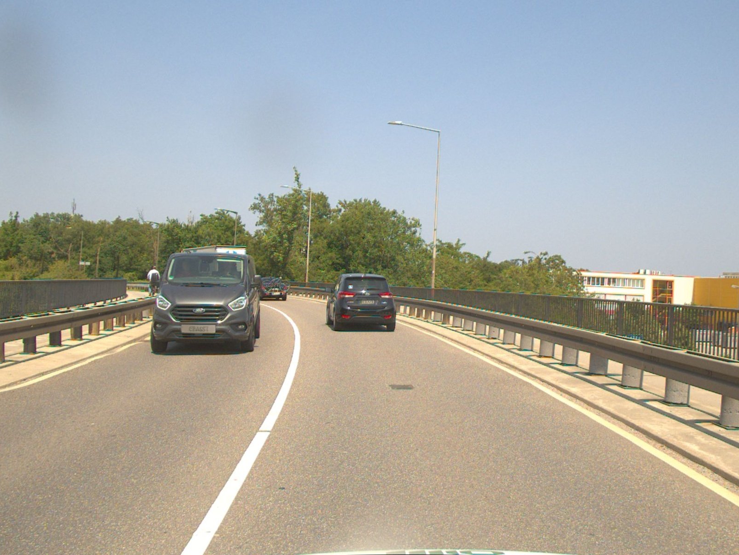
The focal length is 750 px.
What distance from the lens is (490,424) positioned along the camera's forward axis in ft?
25.5

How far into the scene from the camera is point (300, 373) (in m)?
11.8

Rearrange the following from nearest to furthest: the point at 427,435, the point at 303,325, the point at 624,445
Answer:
1. the point at 624,445
2. the point at 427,435
3. the point at 303,325

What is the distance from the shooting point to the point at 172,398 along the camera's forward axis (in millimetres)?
9644

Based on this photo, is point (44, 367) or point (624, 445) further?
point (44, 367)

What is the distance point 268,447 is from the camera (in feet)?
22.5

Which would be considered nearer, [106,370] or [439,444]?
[439,444]

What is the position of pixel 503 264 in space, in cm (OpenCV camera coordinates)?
(1353, -123, 7495)

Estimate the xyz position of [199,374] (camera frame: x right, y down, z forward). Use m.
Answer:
(-2.65, 1.45, 11.82)

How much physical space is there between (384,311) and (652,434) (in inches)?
532

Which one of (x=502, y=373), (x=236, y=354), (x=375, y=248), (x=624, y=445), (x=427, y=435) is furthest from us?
(x=375, y=248)

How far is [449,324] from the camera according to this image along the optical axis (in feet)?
73.7

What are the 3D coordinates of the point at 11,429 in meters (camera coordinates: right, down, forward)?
(-3.64, 1.48, 7.80)

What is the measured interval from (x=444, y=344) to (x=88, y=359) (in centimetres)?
750

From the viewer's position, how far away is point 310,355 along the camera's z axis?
47.5ft

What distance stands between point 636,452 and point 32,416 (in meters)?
6.49

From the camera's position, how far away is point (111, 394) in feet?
32.8

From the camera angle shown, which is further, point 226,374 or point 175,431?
point 226,374

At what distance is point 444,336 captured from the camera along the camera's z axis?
19101 millimetres

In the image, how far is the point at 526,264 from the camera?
7237 centimetres

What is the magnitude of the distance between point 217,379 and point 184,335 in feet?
14.1

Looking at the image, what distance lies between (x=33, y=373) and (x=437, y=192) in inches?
1070

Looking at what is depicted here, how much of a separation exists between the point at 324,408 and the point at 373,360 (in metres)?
5.12
